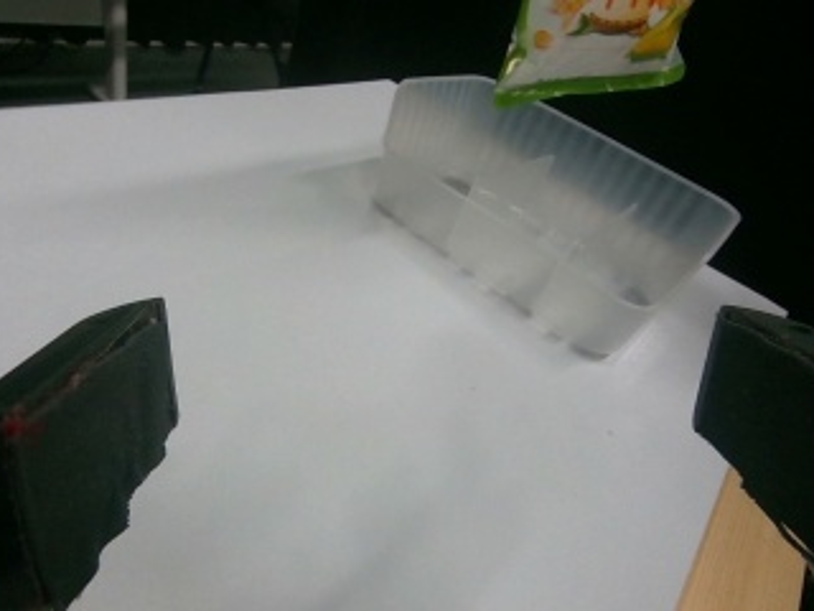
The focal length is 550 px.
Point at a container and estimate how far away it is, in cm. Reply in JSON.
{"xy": [573, 225], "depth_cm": 46.2}
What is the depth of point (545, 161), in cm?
45.0
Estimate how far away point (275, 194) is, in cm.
40.6
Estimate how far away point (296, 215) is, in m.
0.392
